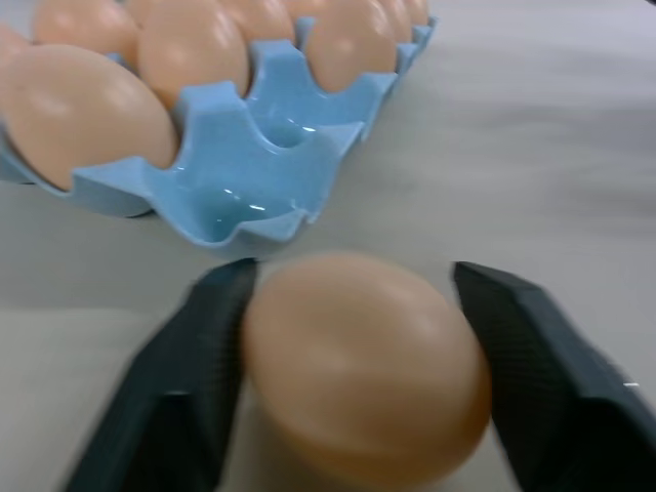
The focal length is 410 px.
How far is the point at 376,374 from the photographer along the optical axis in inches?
2.60

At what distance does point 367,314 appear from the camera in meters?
0.072

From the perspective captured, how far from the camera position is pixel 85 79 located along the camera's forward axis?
0.111m

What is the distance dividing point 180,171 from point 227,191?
0.016 m

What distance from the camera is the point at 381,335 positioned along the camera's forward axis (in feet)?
0.227

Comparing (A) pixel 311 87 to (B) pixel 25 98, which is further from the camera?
(A) pixel 311 87

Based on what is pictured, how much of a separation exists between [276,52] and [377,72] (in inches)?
1.84

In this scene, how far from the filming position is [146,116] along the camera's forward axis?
0.398 feet

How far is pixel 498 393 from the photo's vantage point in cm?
7.4

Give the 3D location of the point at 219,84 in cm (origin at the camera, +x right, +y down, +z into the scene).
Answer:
(-3.7, -5.6, 13.9)

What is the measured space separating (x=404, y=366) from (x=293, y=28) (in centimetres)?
16.5

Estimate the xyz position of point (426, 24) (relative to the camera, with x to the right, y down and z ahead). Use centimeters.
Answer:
(6.3, -14.2, 25.3)

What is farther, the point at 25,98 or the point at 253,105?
the point at 253,105

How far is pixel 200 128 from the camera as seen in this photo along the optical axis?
0.411ft

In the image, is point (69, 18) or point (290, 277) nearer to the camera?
point (290, 277)

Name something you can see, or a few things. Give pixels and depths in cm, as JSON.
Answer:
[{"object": "carton", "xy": [255, 173], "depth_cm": 13.6}]

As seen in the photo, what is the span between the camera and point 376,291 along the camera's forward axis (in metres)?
0.075
